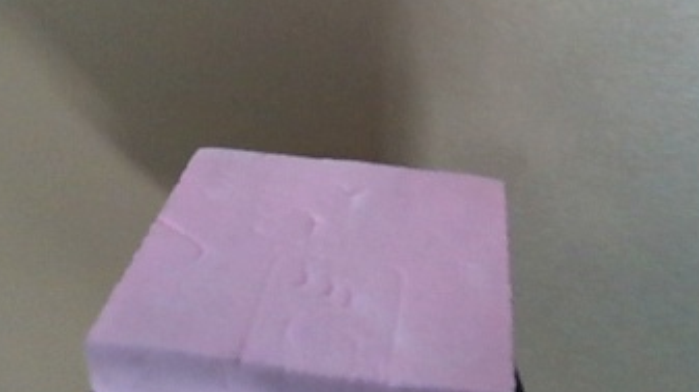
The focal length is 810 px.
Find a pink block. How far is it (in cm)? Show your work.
Pixel: (303, 334)
Endpoints: (90, 366), (513, 366)
Size in the image = 513 - 90 = 423 px
Physical size ≈ 6.2 cm
Distance = focal length × physical size / size in the image = 810 × 6.2 / 423 = 11.9 cm
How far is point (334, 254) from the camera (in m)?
0.138
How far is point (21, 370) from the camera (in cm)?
26.3
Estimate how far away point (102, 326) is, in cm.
11.9
